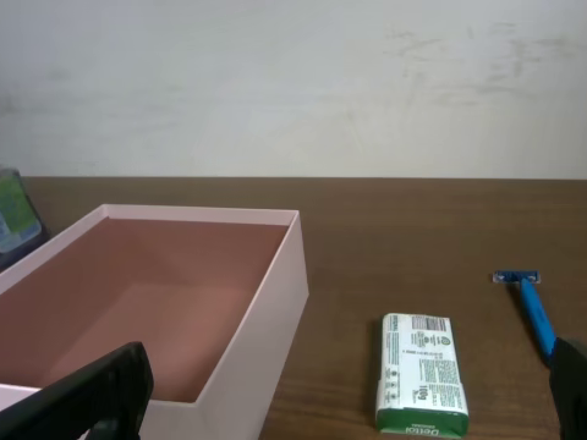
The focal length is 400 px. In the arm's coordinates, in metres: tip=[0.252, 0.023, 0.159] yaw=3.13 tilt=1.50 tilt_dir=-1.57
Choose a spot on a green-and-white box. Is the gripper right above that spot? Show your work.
Green-and-white box: at (421, 373)
Where the gripper would land: below the image
Error right in the image: about 0.047 m
Error up in the image: about 0.117 m
Image right, in the arm's axes = (cos(yaw), sin(yaw)) = (cos(3.13), sin(3.13)) = (-1.000, 0.012)
Image up, in the arm's axes = (-sin(yaw), cos(yaw)) = (-0.012, -1.000)
Move = error right * image right + error up * image up = 0.047 * (-1.000, 0.012) + 0.117 * (-0.012, -1.000) = (-0.048, -0.116) m
New position = tip + move = (0.252, 0.023) + (-0.048, -0.116) = (0.204, -0.093) m
Distance to move = sqrt((-0.048)^2 + (-0.116)^2) = 0.126 m
Lined up (within 0.02 m)? 0.126 >= 0.02, so no
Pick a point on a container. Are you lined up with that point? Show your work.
Container: at (258, 356)
Where the gripper would land: below the image
Error right in the image: about -0.058 m
Error up in the image: about 0.113 m
Image right, in the arm's axes = (cos(yaw), sin(yaw)) = (cos(3.13), sin(3.13)) = (-1.000, 0.012)
Image up, in the arm's axes = (-sin(yaw), cos(yaw)) = (-0.012, -1.000)
Move = error right * image right + error up * image up = -0.058 * (-1.000, 0.012) + 0.113 * (-0.012, -1.000) = (0.057, -0.114) m
New position = tip + move = (0.252, 0.023) + (0.057, -0.114) = (0.309, -0.091) m
Distance to move = sqrt(0.057^2 + (-0.114)^2) = 0.127 m
Lined up (within 0.02 m)? 0.127 >= 0.02, so no
